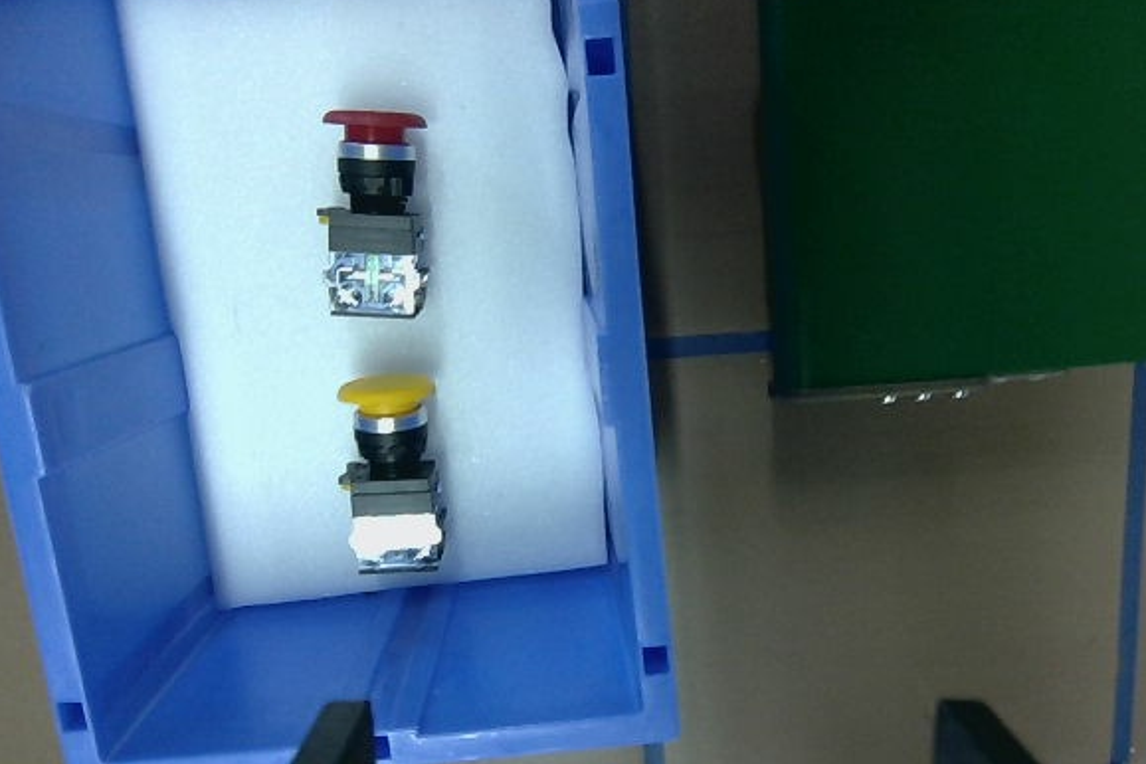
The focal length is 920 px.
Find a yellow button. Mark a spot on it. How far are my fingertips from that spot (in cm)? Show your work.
Where the fingertips would meet: pixel (662, 719), depth: about 16.0 cm
Yellow button: pixel (394, 394), depth: about 36.0 cm
Forward = object depth - fingertip depth = 36.0 - 16.0 = 20.0 cm
Right of the fingertips: about -8.9 cm
Down from the fingertips: about -5.5 cm
Straight-line distance = sqrt(forward^2 + right^2 + down^2) = sqrt(20.0^2 + (-8.9)^2 + (-5.5)^2) = 22.6 cm
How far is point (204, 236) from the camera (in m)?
0.37
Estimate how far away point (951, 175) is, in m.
0.34
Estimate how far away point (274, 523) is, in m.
0.39
